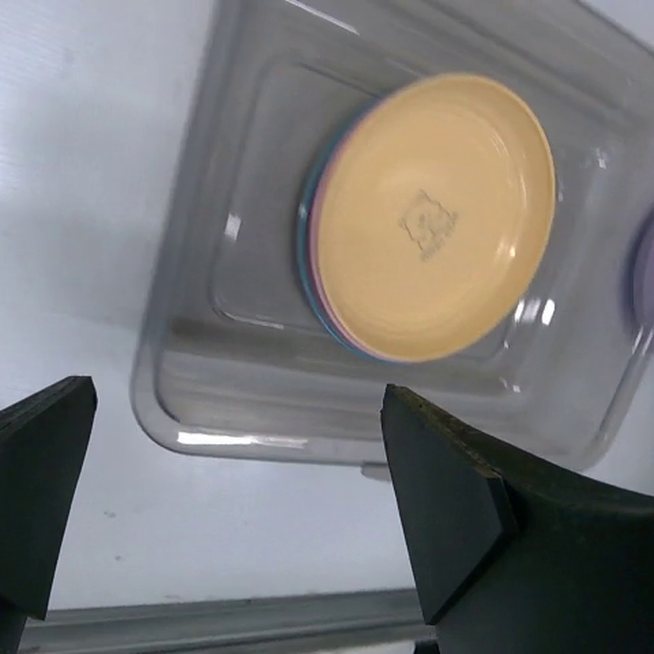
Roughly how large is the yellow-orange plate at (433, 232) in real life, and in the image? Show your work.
True span: about 19.5 cm
Edge pixels: (357, 339), (513, 92)
Span in pixels = sqrt((513 - 357)^2 + (339 - 92)^2) = 292 px
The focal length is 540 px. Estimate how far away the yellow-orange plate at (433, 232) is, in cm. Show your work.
Distance from the camera = focal length * true span / span in pixels = 540 * 19.5 / 292 = 36.1 cm
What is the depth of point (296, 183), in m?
0.37
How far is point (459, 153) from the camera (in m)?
0.38
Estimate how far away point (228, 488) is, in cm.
42.7
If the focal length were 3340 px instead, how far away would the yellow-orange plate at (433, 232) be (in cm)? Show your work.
Distance from the camera = focal length * true span / span in pixels = 3340 * 19.5 / 292 = 223.0 cm
